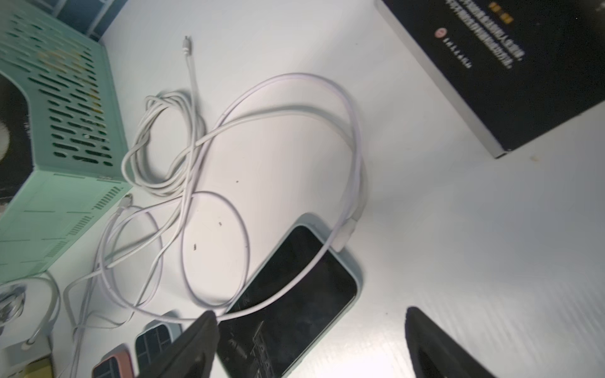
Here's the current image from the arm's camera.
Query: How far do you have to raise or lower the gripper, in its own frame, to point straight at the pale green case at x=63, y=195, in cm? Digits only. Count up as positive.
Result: -3.2
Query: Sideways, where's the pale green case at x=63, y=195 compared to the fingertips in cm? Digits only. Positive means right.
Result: -31.0
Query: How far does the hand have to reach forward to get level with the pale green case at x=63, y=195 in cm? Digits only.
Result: 17.6
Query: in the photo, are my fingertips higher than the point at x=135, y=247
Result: no
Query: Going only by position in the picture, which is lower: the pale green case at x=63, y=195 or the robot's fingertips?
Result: the robot's fingertips
